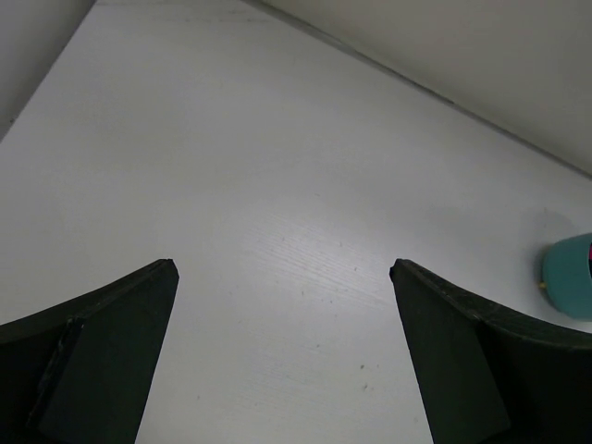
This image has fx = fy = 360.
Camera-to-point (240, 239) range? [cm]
Looking through the camera, point (240, 239) is about 49.3 cm away.
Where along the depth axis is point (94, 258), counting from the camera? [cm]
Relative to the camera, point (94, 258) sits at a depth of 43.3 cm.
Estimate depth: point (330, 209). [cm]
The camera sees point (330, 209) at a depth of 54.5 cm.
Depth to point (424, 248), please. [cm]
Point (424, 248) sits 57.8 cm from the camera.
